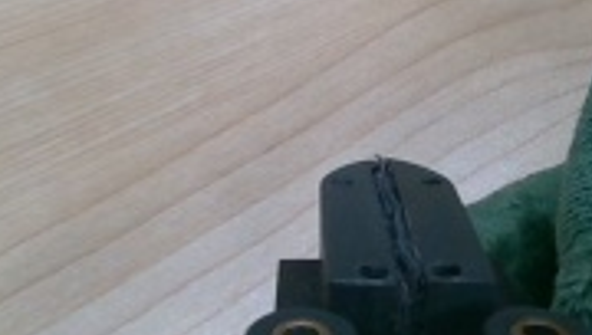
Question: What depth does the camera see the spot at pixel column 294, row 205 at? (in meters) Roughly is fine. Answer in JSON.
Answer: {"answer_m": 0.18}

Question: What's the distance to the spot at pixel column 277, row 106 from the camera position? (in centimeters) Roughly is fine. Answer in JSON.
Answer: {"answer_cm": 19}

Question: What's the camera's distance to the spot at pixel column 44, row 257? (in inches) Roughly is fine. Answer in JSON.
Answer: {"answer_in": 7}

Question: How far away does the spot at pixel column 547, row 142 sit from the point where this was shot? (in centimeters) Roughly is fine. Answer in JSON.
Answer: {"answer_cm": 19}

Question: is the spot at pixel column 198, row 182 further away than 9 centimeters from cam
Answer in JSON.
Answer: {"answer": true}

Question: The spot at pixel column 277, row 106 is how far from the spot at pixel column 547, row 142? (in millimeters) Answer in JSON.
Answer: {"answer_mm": 74}

